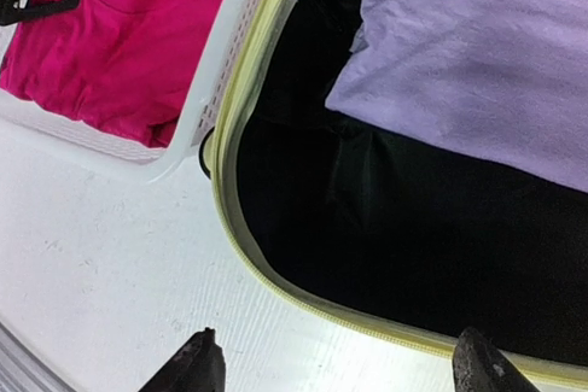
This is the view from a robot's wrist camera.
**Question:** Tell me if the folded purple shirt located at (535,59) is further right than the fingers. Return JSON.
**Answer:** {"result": true}

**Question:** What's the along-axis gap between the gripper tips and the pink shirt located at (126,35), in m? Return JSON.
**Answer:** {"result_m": 0.314}

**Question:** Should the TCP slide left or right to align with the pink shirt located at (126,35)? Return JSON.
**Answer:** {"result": "left"}

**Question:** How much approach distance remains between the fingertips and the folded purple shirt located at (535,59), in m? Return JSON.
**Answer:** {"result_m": 0.185}

